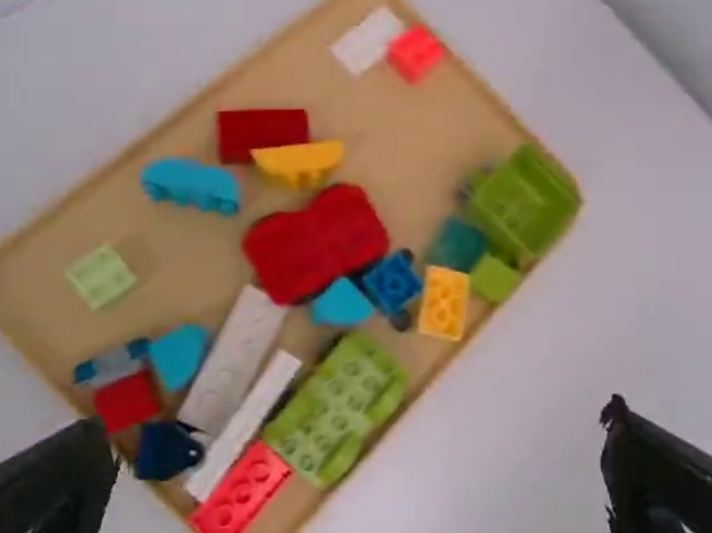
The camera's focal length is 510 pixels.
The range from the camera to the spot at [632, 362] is 40.5 centimetres.
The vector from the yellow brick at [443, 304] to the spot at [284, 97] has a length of 19.7 centimetres.
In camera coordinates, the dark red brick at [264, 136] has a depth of 35.2 centimetres.
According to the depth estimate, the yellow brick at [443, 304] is 35.8 centimetres from the camera.
